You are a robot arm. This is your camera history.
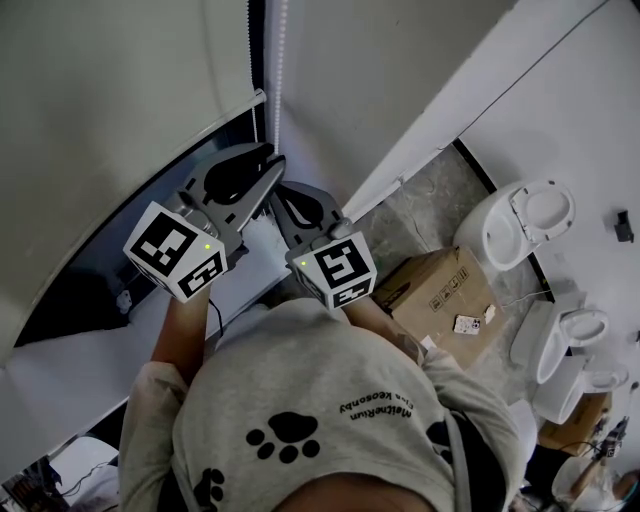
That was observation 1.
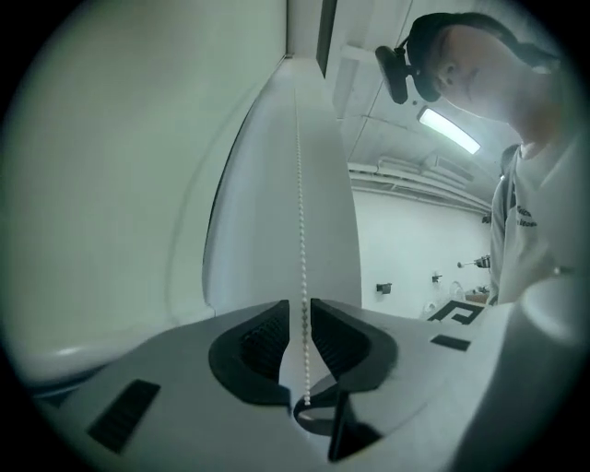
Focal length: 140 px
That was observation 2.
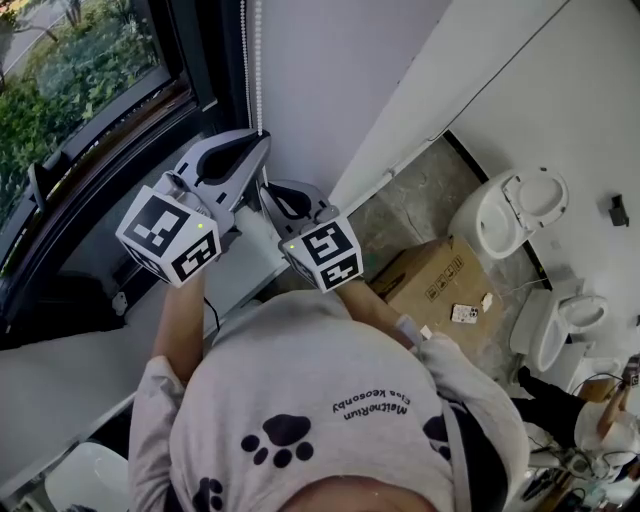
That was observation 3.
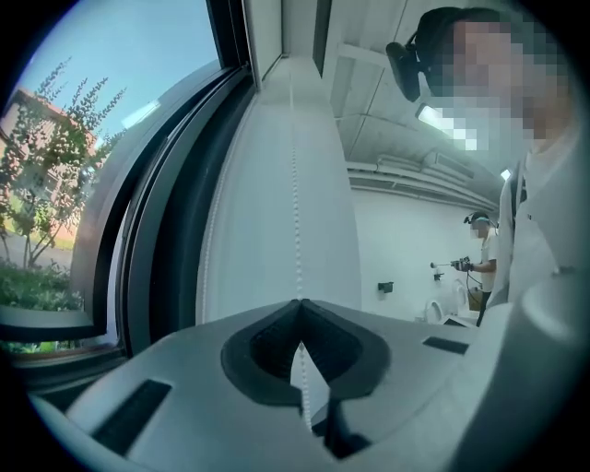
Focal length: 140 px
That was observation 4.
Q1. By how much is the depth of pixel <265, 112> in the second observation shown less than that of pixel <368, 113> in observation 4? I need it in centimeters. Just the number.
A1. 88.2

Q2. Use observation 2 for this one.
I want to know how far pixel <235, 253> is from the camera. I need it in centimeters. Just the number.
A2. 18.8

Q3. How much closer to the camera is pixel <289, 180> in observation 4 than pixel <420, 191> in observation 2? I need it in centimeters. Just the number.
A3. 166.9

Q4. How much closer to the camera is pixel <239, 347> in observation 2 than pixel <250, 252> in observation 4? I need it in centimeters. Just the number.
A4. 13.7

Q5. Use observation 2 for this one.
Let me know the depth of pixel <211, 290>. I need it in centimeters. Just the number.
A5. 17.2

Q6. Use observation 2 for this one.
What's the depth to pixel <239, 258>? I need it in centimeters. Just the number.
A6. 18.6

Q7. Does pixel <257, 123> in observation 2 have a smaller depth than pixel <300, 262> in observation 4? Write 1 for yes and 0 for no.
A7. 0

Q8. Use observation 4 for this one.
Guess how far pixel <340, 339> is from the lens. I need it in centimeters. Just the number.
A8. 6.3

